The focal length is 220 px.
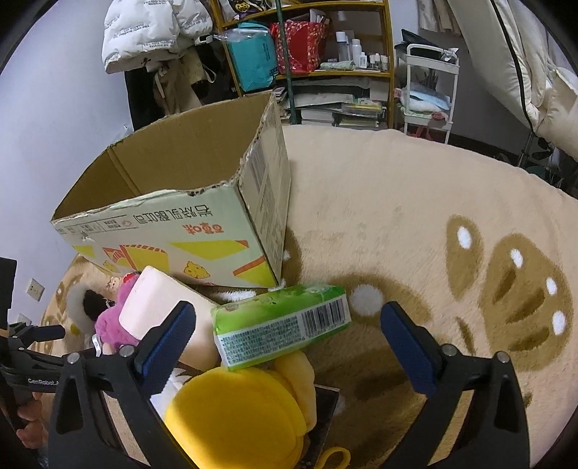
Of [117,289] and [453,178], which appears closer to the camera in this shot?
[117,289]

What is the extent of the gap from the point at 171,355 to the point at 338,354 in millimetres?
114

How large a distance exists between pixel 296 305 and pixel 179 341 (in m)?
0.061

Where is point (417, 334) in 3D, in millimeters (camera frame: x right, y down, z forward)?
(51, 37, 71)

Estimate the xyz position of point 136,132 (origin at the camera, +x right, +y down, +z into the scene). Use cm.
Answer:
(-18.7, -13.2, 20.5)

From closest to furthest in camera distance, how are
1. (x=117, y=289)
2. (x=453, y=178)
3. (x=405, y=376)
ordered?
(x=405, y=376) < (x=117, y=289) < (x=453, y=178)

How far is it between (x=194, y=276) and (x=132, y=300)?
2.52 inches

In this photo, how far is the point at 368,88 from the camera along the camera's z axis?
770mm

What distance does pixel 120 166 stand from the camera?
24.2cm

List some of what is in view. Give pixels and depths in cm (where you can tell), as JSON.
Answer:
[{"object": "white cart", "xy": [429, 90], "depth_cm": 62.2}, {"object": "teal bag", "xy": [250, 58], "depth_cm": 66.8}, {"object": "green tissue pack", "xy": [280, 324], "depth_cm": 10.7}, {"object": "wooden shelf", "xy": [388, 68], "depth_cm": 63.4}, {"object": "white puffer jacket", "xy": [151, 32]}]

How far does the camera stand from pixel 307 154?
0.303 m

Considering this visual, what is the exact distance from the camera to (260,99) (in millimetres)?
180

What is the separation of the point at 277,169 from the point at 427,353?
0.546 ft

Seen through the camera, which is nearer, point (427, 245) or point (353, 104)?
point (427, 245)

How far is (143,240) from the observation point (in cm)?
13.4

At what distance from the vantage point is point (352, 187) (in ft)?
0.796

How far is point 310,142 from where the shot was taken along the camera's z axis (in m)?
0.324

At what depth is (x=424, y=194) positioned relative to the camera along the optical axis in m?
0.218
